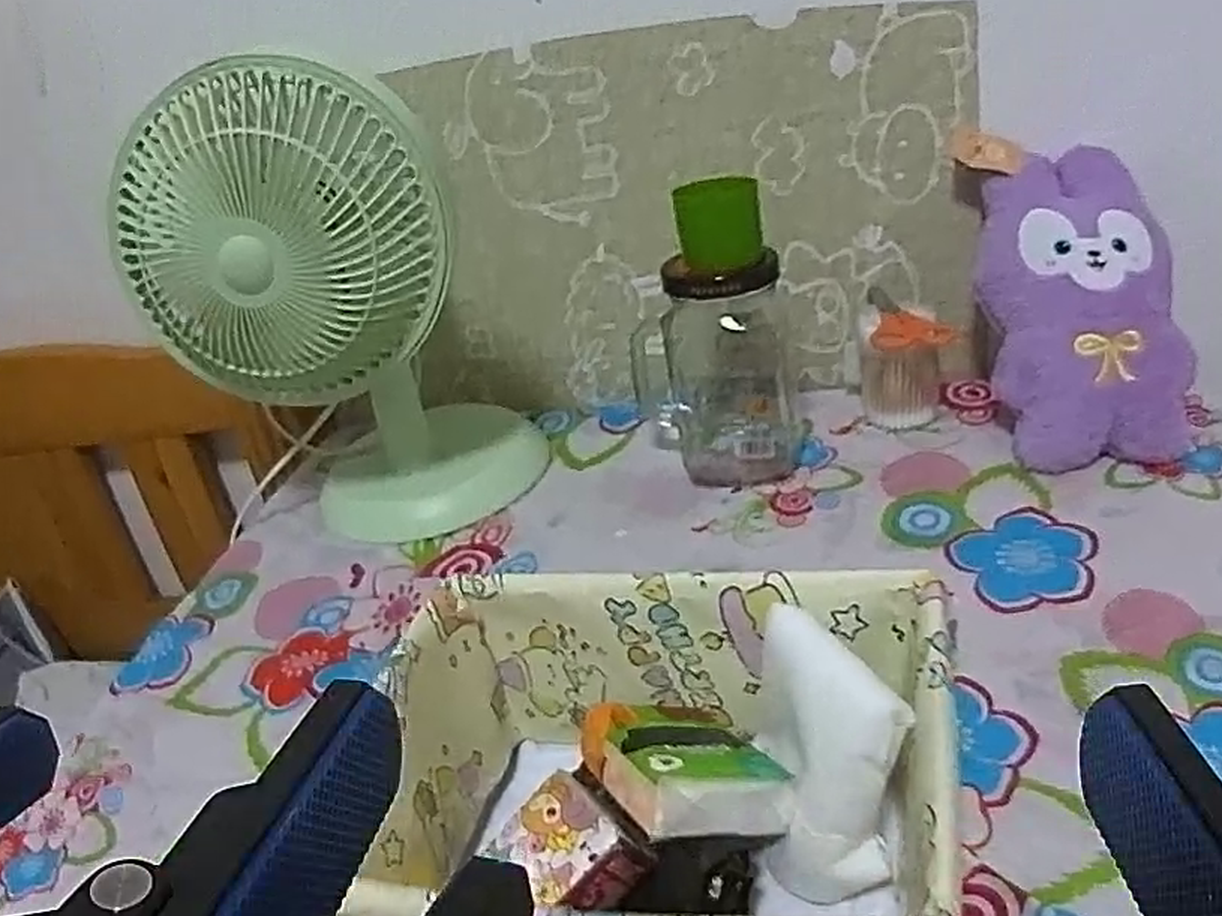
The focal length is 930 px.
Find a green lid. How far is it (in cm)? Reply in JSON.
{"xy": [715, 209], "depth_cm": 52.1}
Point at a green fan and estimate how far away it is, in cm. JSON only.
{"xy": [282, 228], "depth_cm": 43.7}
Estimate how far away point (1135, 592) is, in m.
0.441
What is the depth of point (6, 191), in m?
0.662
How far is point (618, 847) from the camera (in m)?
0.279
